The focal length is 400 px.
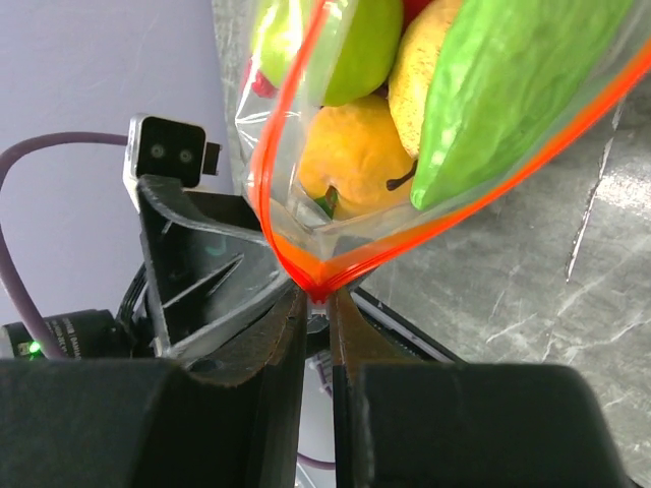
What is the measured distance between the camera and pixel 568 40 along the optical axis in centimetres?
12.2

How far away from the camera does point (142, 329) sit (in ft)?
0.795

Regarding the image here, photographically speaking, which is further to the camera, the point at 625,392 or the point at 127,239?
the point at 127,239

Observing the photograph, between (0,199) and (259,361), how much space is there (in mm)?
580

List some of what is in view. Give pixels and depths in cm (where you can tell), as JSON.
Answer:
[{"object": "bumpy green cucumber", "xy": [510, 90], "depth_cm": 12.9}, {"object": "orange fruit", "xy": [351, 162], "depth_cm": 20.5}, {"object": "yellow fruit", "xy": [427, 71]}, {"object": "orange-red zipper", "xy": [313, 277], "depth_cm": 14.2}]

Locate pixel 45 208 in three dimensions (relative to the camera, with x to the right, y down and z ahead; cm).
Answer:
(-38.1, -4.4, 52.4)

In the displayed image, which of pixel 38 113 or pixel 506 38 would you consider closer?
pixel 506 38

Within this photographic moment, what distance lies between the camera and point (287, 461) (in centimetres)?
9.3

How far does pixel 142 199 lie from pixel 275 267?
88mm

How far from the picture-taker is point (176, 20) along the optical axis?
52.9 centimetres

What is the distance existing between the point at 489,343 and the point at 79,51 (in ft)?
1.836

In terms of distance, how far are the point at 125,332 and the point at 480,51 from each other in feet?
0.801

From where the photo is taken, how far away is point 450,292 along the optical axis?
0.316 meters

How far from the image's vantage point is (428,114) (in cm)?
14.7

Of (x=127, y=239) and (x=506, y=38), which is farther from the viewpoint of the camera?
(x=127, y=239)

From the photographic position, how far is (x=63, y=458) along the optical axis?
3.0 centimetres

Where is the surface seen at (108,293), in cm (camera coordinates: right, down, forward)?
(-34.7, 7.9, 61.2)

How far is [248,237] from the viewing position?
17.2 cm
